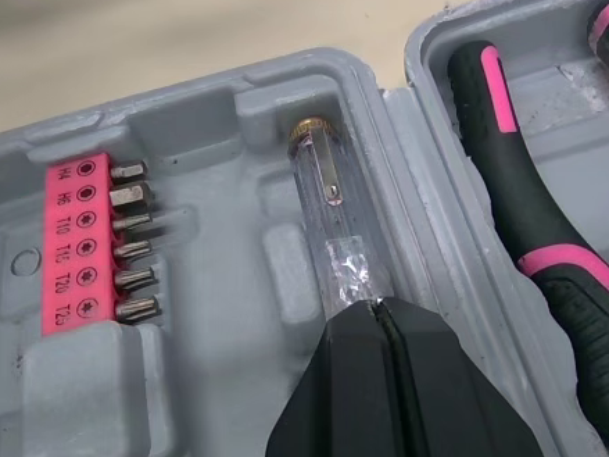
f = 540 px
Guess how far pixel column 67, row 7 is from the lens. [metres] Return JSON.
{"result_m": 0.198}
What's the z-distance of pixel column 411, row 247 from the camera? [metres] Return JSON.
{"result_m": 0.113}
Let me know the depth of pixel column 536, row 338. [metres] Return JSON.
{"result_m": 0.102}
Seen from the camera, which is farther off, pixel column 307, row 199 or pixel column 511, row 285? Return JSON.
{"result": "pixel column 307, row 199"}
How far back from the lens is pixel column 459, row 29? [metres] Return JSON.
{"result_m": 0.140}
